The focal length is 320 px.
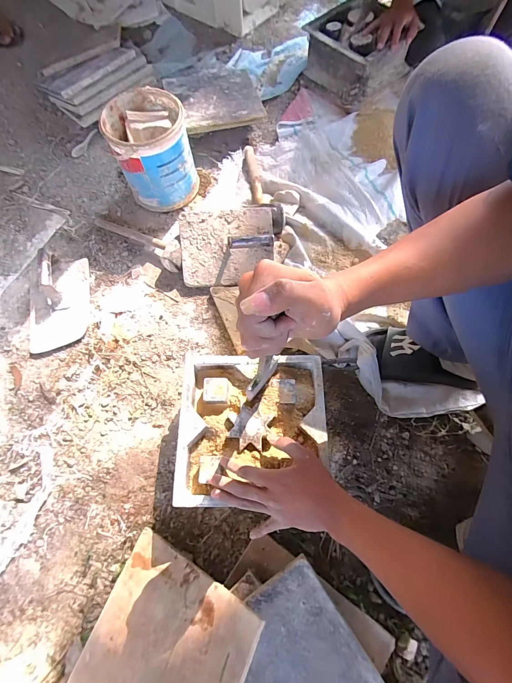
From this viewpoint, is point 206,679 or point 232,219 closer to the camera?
point 206,679

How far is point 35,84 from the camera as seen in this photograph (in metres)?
1.01

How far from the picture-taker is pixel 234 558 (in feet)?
1.80

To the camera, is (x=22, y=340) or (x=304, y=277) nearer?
(x=304, y=277)

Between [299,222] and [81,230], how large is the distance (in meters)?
0.56

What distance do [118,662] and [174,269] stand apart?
0.68 m

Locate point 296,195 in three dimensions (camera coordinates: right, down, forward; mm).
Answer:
(101, -365, 809)

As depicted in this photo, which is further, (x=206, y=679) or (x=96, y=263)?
(x=96, y=263)

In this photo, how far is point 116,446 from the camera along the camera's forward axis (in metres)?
0.63

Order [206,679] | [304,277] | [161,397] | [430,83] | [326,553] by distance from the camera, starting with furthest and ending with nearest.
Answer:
[161,397]
[326,553]
[206,679]
[430,83]
[304,277]

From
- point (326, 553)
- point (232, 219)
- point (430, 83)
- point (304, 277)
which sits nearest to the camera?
point (304, 277)

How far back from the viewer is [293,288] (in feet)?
0.75

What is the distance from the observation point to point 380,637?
483 millimetres

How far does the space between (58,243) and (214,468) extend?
70.5cm

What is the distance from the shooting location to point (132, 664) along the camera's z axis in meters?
0.46

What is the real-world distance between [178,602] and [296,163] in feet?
3.20

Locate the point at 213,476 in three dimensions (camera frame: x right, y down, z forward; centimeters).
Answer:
(-6.2, 19.6, 47.0)

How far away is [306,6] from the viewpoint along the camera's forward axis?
3.683 feet

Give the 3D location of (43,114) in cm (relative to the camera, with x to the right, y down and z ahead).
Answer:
(-64.0, -68.3, 97.3)

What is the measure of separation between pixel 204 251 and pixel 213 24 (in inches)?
34.18

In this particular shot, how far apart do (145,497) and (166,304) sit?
398 millimetres

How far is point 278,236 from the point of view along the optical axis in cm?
80.2

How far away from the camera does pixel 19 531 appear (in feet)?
1.88
